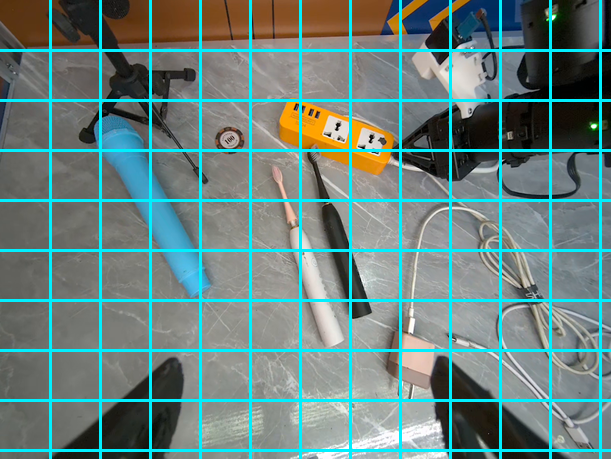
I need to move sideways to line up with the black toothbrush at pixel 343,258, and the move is 4.2 cm to the right.
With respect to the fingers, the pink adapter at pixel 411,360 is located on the right.
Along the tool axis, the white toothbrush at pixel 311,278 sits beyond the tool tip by 17.9 cm.
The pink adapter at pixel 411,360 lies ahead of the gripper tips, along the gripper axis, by 12.6 cm.
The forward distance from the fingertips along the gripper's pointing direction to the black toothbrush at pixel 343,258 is 19.9 cm.
